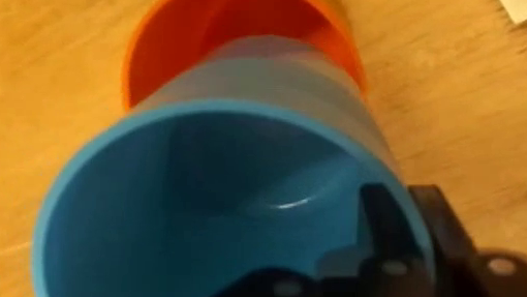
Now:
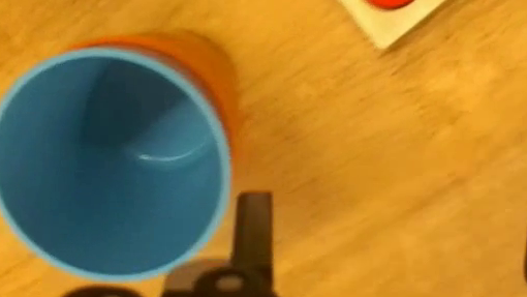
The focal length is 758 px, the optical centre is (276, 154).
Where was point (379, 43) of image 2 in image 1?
[513, 17]
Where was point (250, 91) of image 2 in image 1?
[363, 52]
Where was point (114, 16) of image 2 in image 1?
out of view
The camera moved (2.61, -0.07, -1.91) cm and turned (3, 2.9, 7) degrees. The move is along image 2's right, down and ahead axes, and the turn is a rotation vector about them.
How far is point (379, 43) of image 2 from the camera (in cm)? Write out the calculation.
Same point in image 1: (513, 17)
Lens distortion: small
Without the rotation = (513, 17) rotated by (-3, -2.9, -7) degrees = (454, 34)
Shift in x = 454 - 379 = 75 px
Pixels from centre = 454 - 276 = 178 px
Depth = (focal length · move right - pixels from centre · move ahead) / shift = (758 · 2.61 - 178 · (-1.91)) / 75 = (1978.38 - (-339.98)) / 75 = 2318.36 / 75 = 30.9 cm
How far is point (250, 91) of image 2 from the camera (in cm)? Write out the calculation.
Same point in image 1: (363, 52)
Lens distortion: small
Without the rotation = (363, 52) rotated by (-3, -2.9, -7) degrees = (313, 85)
Shift in x = 313 - 250 = 63 px
Pixels from centre = 313 - 276 = 37 px
Depth = (focal length · move right - pixels from centre · move ahead) / shift = (758 · 2.61 - 37 · (-1.91)) / 63 = (1978.38 - (-70.67)) / 63 = 2049.05 / 63 = 32.5 cm
